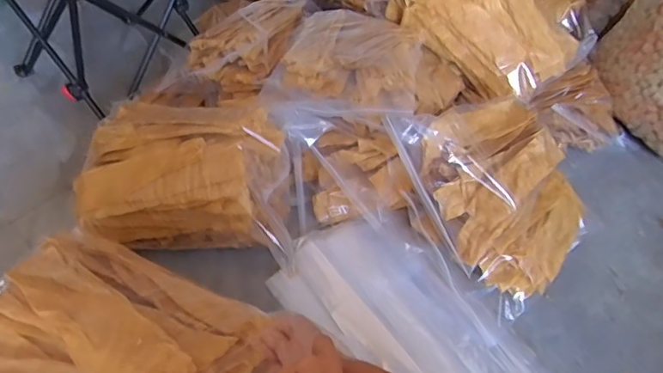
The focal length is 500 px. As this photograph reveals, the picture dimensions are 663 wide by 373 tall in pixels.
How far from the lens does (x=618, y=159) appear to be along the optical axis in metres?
1.236

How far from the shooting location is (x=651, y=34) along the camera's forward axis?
1.168m

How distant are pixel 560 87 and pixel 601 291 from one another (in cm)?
54.6

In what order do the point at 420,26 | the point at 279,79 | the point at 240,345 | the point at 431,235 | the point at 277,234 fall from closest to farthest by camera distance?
1. the point at 240,345
2. the point at 277,234
3. the point at 431,235
4. the point at 279,79
5. the point at 420,26

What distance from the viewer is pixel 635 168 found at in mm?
1226

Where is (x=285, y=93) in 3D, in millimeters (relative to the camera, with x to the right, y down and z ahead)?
(-99, -200, 1078)

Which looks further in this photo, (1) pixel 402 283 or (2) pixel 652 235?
(2) pixel 652 235

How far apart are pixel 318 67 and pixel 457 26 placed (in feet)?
1.260

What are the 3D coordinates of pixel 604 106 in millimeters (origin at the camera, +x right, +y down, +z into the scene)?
(676, -199, 1244)

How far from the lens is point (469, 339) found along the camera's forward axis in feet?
2.945

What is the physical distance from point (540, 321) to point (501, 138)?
0.371m

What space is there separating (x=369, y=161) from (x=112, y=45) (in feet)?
3.142

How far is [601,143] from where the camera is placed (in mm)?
1224

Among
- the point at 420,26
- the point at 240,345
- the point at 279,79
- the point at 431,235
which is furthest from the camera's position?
the point at 420,26

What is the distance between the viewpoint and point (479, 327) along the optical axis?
35.83 inches

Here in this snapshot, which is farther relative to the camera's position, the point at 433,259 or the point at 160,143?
the point at 433,259

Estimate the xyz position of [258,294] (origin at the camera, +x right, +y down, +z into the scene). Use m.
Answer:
(-0.138, 0.202, 0.942)

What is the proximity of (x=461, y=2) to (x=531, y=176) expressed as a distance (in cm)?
45.5

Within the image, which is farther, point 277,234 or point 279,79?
point 279,79

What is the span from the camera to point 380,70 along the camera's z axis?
1.022 metres

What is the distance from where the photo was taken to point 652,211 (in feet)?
3.802

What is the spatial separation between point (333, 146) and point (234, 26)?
1.200 ft

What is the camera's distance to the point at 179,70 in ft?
3.922
